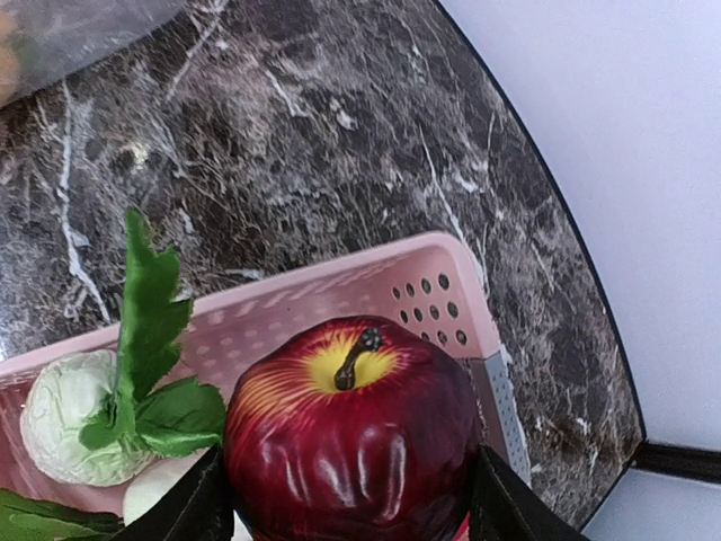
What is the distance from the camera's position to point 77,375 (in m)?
0.109

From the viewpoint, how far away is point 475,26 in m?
0.330

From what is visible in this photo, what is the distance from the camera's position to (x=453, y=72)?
0.308 metres

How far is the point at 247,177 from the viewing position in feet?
0.759

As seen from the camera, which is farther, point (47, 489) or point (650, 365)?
point (650, 365)

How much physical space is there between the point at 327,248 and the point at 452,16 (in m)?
0.300

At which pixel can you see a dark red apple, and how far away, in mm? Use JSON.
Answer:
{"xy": [353, 435], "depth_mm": 73}

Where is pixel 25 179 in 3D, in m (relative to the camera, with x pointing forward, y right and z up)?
(0.180, -0.206, 0.058)

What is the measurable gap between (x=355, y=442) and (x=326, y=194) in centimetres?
19.5

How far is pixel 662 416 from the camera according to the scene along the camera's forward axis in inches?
13.38

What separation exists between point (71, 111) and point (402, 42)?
0.268 metres

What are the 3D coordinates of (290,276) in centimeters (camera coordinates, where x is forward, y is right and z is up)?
(15.0, -2.3, -0.2)

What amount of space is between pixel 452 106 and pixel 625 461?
1.390 ft

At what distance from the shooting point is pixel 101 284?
192 mm

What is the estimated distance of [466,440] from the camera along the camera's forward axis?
3.36 inches

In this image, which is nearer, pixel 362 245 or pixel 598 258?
pixel 362 245

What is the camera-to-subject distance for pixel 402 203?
26.6 centimetres

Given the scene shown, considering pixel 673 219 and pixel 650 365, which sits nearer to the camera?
pixel 673 219
